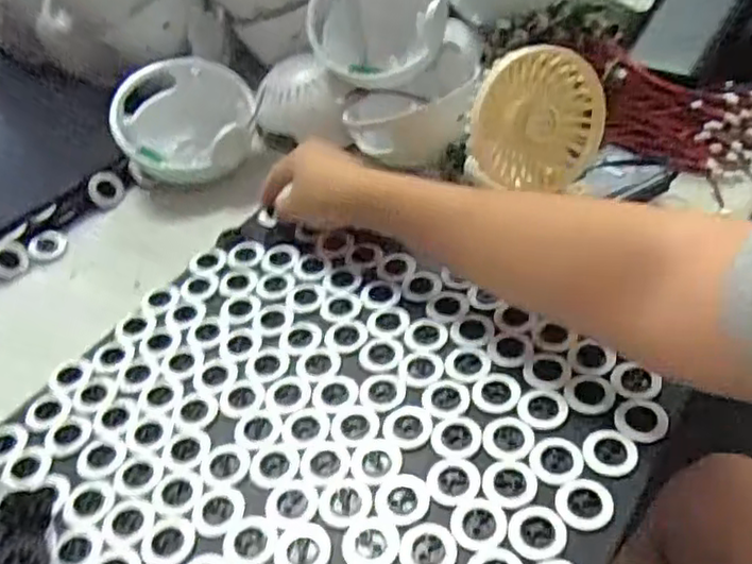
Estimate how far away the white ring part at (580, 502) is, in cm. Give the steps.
Edge pixels: (554, 505), (614, 505)
Real size ≈ 3.1 cm
Size in the image = 614 - 554 = 60 px
Focal length ≈ 710 px
Distance = focal length * real size / size in the image = 710 * 3.1 / 60 = 36.7 cm
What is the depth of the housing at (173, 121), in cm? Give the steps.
Edge pixels: (108, 121), (253, 121)
Real size ≈ 12.3 cm
Size in the image = 253 - 108 = 145 px
Distance = focal length * real size / size in the image = 710 * 12.3 / 145 = 60.2 cm
